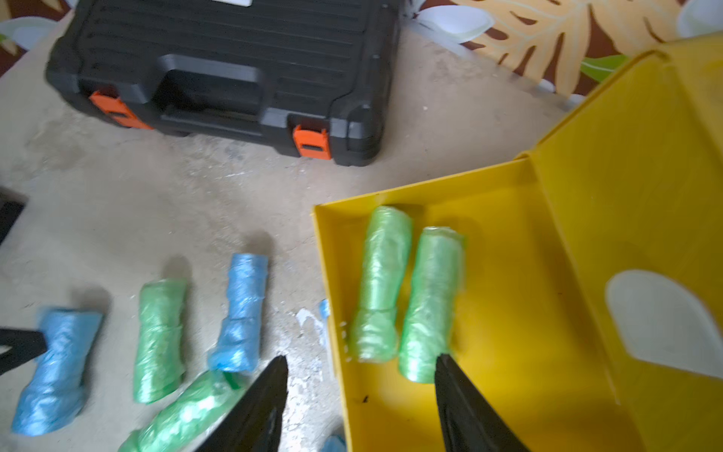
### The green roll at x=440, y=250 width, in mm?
33 mm

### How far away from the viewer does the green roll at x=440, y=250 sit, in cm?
19.0 cm

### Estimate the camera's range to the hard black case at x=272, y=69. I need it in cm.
26.4 cm

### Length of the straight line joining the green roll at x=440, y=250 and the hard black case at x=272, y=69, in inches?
9.4 in

